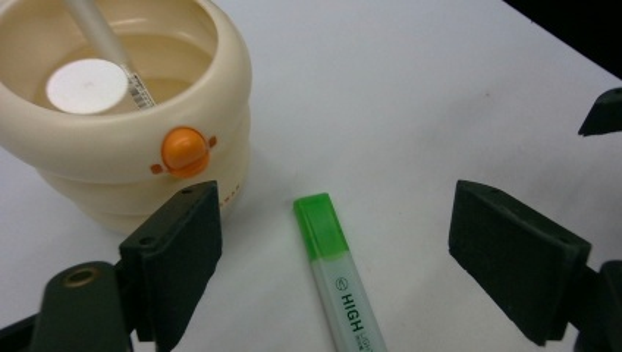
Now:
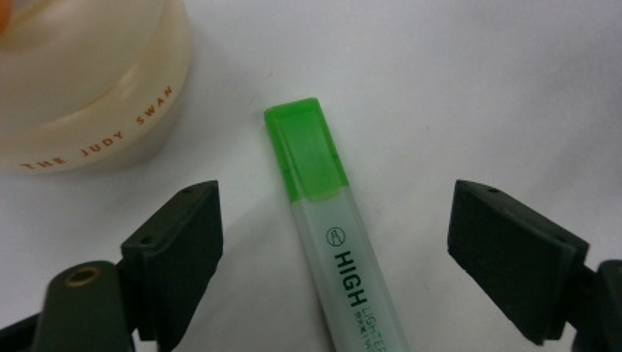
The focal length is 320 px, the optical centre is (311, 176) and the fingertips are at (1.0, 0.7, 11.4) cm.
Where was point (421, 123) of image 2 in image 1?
[397, 209]
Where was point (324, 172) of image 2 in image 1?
[334, 241]
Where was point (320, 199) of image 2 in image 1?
[331, 259]
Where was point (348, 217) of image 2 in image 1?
[349, 271]
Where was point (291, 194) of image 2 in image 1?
[311, 256]
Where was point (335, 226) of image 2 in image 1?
[341, 277]
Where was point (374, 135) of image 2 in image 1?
[365, 217]
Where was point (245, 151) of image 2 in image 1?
[281, 233]
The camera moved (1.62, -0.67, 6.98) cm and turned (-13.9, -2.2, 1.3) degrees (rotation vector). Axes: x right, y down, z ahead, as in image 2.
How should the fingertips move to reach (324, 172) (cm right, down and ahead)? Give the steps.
Same point in image 1: (334, 241)
Lens distortion: small
Without the rotation = (334, 241) rotated by (13.9, 2.2, -1.3) degrees = (346, 162)
Parallax in x = 346 − 324 = 22 px
Pixels from centre = 346 − 311 = 35 px
Depth = (focal length × move right − pixels from centre × move ahead) / parallax = (320 × 1.62 − 35 × 6.98) / 22 = (518.4 − 244.3) / 22 = 274.1 / 22 = 12.5 cm
Right of the camera = (x − centre x) × depth / focal length = (324 − 311) × 12.5 / 320 = 0.5 cm
Down from the camera = (y − centre y) × depth / focal length = (172 − 176) × 12.5 / 320 = -0.2 cm
From the fingertips = (right, down, depth) − fingertips = (0.5, -0.2, 12.5) − (1.0, 0.7, 11.4) = (-0.5, -0.9, 1.1) cm
Between the fingers? maybe
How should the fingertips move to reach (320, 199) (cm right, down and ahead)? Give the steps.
Same point in image 1: (331, 259)
Lens distortion: small
Without the rotation = (331, 259) rotated by (13.9, 2.2, -1.3) degrees = (344, 179)
Parallax in x = 344 − 320 = 24 px
Pixels from centre = 344 − 311 = 33 px
Depth = (focal length × move right − pixels from centre × move ahead) / parallax = (320 × 1.62 − 33 × 6.98) / 24 = (518.4 − 230.34) / 24 = 288.06 / 24 = 12.0 cm
Right of the camera = (x − centre x) × depth / focal length = (320 − 311) × 12.0 / 320 = 0.3 cm
Down from the camera = (y − centre y) × depth / focal length = (199 − 176) × 12.0 / 320 = 0.9 cm
From the fingertips = (right, down, depth) − fingertips = (0.3, 0.9, 12.0) − (1.0, 0.7, 11.4) = (-0.7, 0.2, 0.6) cm
Between the fingers? maybe
